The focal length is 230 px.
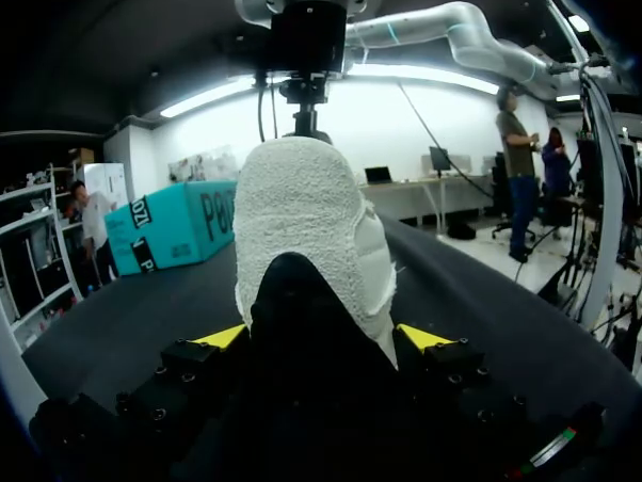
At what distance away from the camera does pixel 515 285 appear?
5.80 inches

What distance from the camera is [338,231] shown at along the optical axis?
0.293 ft

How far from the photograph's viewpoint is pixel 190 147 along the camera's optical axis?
289.2cm

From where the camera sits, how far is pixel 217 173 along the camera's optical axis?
2.763 metres

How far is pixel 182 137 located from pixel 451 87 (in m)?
4.613

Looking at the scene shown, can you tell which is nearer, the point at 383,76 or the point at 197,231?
the point at 197,231

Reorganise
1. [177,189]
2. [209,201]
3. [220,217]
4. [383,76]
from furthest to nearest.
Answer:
[383,76], [220,217], [209,201], [177,189]

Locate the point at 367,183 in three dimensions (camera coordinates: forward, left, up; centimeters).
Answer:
(288.7, -61.4, 76.0)

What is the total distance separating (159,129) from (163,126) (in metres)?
0.102

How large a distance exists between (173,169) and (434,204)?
4034mm

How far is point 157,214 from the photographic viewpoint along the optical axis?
1.168 feet

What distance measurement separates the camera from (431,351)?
2.66 inches

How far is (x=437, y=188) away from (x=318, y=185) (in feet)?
11.459

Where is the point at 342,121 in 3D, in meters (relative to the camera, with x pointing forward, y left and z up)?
(2.933, -0.312, 1.743)

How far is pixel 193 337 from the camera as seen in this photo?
0.160 m

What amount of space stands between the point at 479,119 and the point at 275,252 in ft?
15.228

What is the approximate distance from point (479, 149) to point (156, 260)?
4497mm

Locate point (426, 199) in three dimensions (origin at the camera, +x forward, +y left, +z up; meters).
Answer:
(3.246, -1.654, 0.656)

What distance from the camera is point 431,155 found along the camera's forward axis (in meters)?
2.758

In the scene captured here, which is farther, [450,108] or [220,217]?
[450,108]

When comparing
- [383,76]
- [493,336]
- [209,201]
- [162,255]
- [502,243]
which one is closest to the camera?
[493,336]

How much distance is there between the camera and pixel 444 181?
8.927 feet

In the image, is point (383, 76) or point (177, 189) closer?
point (177, 189)
